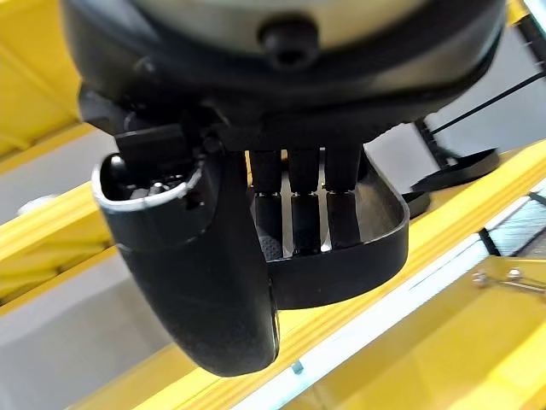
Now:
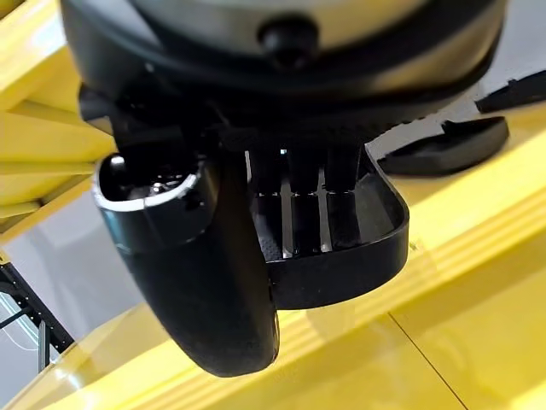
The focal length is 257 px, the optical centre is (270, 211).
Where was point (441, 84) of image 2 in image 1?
on the gripper
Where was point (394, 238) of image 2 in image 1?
on the gripper
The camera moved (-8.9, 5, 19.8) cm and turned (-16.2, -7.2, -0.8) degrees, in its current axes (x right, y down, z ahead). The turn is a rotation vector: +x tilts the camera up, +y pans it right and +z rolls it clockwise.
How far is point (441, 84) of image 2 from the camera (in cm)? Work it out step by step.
In image 1: it moves with the camera, so can't triangulate
Depth ≈ 5.1 cm
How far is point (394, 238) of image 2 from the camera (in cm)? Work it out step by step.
In image 1: it moves with the camera, so can't triangulate
Depth ≈ 10.5 cm
